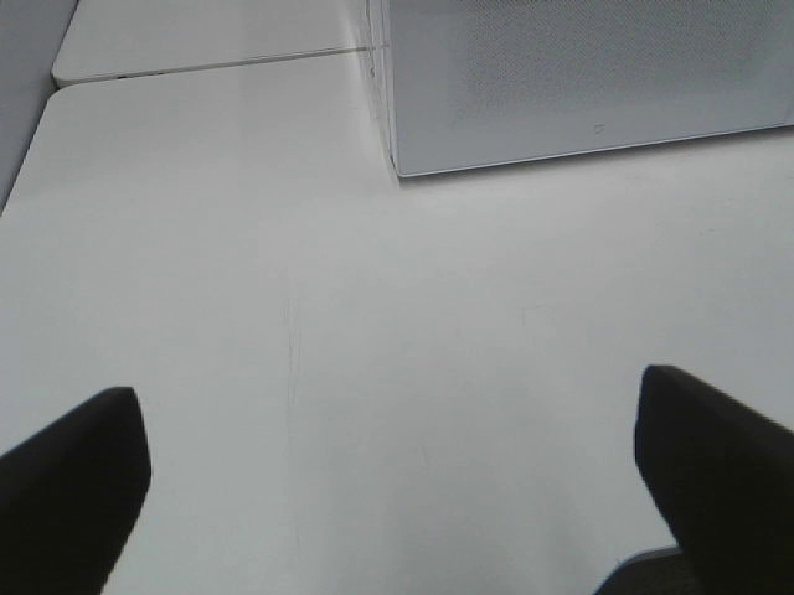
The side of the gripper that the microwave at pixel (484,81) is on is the right.
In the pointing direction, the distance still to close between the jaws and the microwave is 0.37 meters.
